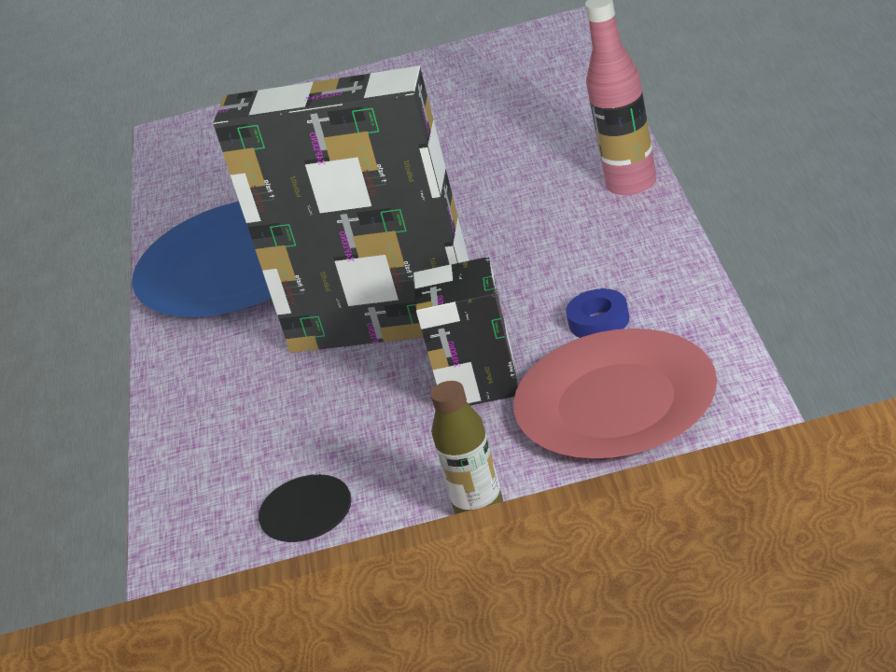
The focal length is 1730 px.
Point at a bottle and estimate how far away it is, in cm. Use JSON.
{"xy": [617, 106], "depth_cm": 192.6}
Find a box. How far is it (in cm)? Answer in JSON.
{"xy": [466, 329], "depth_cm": 168.4}
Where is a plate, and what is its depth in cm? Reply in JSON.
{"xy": [615, 393], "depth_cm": 169.8}
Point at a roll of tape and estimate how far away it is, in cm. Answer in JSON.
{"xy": [594, 305], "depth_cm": 181.5}
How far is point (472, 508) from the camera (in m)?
1.588
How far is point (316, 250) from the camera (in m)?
1.797
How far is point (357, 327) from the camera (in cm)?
185.2
